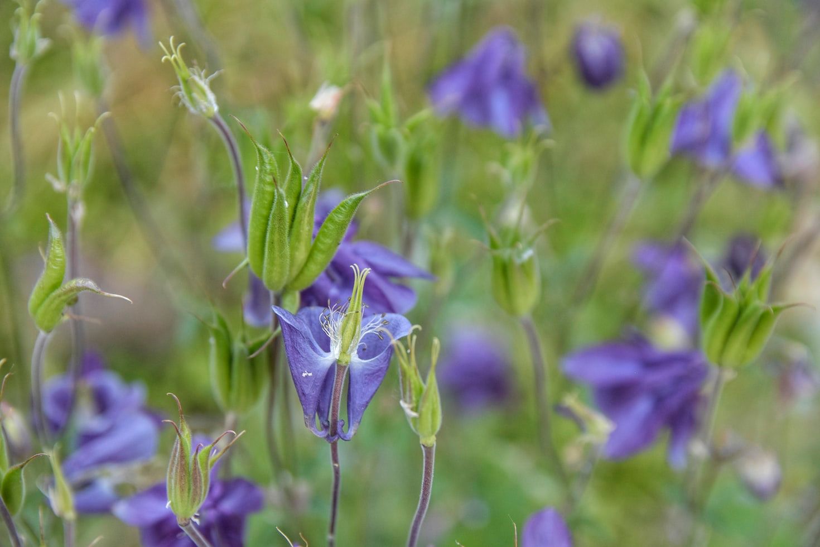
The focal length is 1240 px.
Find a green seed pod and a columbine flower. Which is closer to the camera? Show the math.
Green seed pod: pixel (305, 217), depth ≈ 22.2 cm
Columbine flower: pixel (337, 272), depth ≈ 25.5 cm
Comparison: 22.2 < 25.5
Answer: green seed pod
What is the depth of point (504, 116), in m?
0.366
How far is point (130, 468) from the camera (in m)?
0.283
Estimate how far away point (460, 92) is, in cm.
37.1
